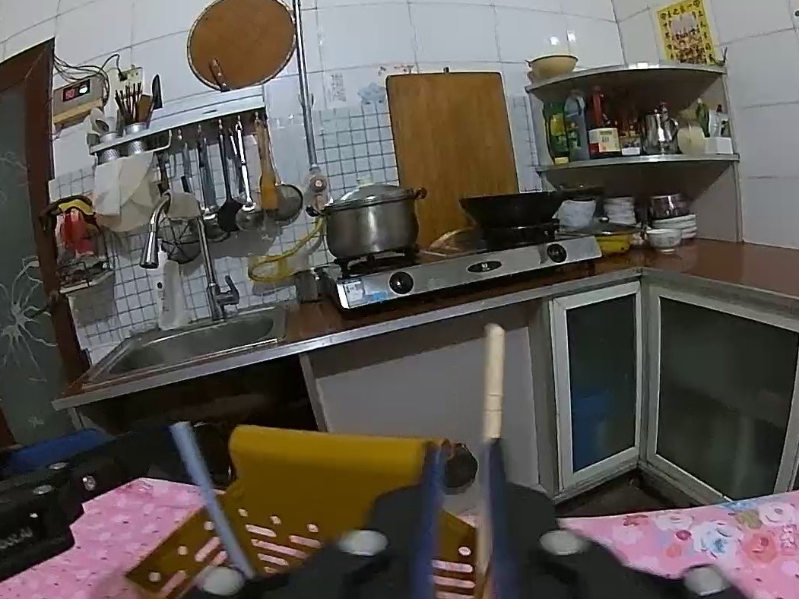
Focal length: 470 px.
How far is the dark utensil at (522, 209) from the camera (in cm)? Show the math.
True size ≈ 26.0 cm
Opposite edges: (468, 214), (558, 207)
Size in pixels = √((558 - 468)² + (214 - 207)²) = 90 px
Distance = focal length × true size / size in pixels = 470 × 26.0 / 90 = 135.8 cm
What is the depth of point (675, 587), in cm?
6.0
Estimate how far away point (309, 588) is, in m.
0.060
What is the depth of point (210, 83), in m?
1.184
